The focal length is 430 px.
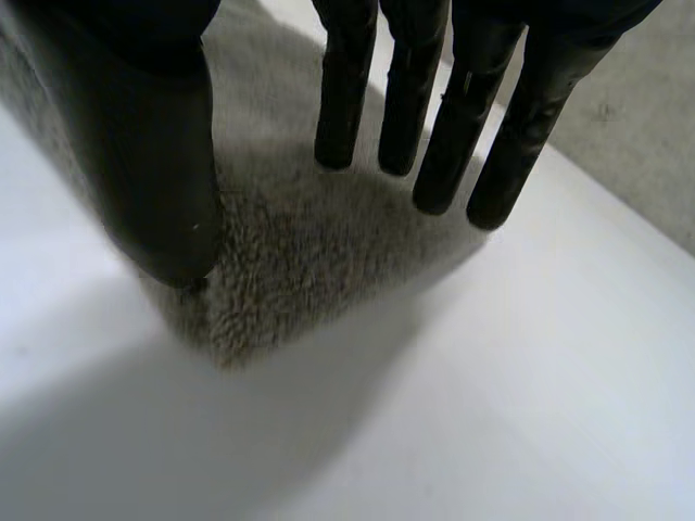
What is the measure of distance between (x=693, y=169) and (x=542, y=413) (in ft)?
1.748

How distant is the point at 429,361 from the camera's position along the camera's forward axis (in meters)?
0.173

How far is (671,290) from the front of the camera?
40.0cm

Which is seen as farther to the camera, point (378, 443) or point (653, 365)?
point (653, 365)

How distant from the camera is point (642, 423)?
0.212 m

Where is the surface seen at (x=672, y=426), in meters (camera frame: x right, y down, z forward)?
(0.174, 0.090, 0.224)

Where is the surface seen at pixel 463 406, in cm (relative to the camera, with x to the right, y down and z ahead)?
(4.6, 5.8, 16.6)

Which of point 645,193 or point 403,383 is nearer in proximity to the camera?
point 403,383

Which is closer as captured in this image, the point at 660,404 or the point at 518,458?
the point at 518,458

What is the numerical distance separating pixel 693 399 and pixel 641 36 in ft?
1.577

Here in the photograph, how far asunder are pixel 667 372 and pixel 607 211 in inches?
12.48

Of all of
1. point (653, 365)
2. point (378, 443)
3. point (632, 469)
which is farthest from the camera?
point (653, 365)

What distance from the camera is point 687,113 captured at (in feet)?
1.719

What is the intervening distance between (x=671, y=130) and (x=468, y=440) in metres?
0.579

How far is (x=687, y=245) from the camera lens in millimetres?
562

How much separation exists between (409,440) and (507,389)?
61 mm

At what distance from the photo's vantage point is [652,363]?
0.260 metres

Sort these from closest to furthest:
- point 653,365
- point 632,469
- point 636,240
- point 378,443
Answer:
1. point 378,443
2. point 632,469
3. point 653,365
4. point 636,240

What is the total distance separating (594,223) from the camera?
45.6 centimetres

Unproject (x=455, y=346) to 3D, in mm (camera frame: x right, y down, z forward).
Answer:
(49, 39, 186)

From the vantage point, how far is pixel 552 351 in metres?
0.214

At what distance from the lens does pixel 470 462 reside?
15.0cm

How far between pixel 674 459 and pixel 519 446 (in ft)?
0.341
